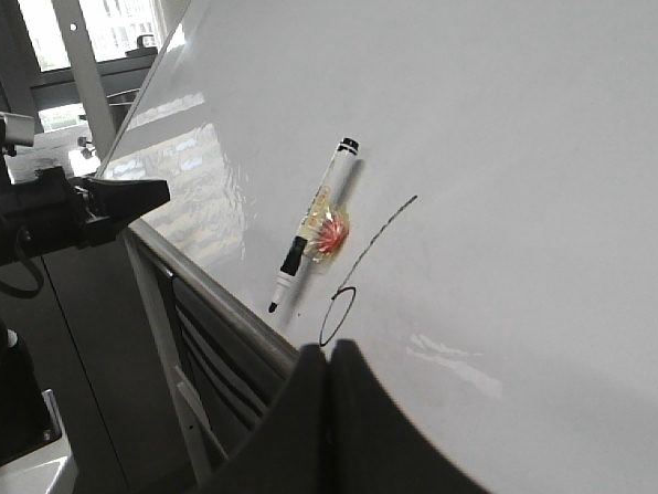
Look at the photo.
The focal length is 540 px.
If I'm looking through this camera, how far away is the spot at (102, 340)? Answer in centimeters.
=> 113.3 cm
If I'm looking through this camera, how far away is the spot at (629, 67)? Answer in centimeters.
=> 27.2 cm
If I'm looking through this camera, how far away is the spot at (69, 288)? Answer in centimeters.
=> 106.6 cm
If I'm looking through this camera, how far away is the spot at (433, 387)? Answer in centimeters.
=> 30.3 cm
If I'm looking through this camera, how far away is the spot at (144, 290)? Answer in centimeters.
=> 103.3 cm
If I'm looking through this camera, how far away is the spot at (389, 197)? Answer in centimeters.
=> 37.6 cm
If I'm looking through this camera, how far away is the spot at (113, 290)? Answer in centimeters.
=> 111.2 cm
